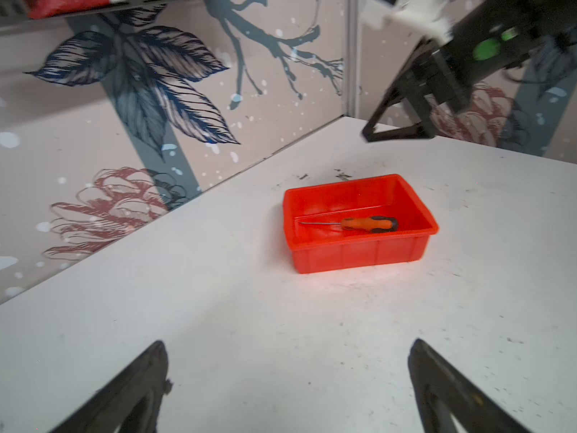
- viewer distance to the spot at (352, 178): 51cm
- depth of the spot at (476, 31): 20cm
- the spot at (471, 109) depth: 59cm
- closest to lens, the spot at (266, 142) or the spot at (35, 129): the spot at (35, 129)
